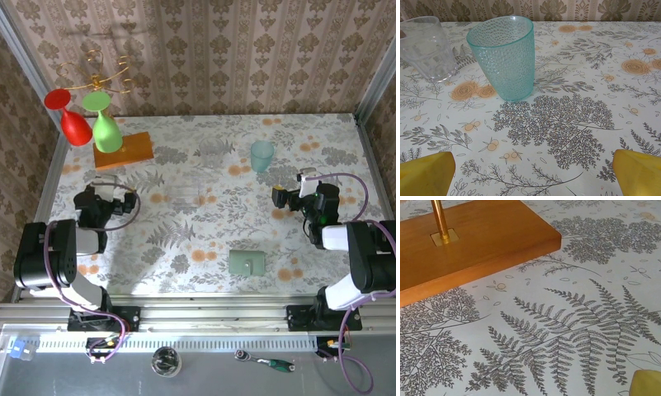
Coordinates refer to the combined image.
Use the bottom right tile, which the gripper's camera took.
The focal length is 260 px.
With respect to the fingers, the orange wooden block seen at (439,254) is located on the left.
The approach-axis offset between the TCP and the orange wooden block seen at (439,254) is 177 mm.
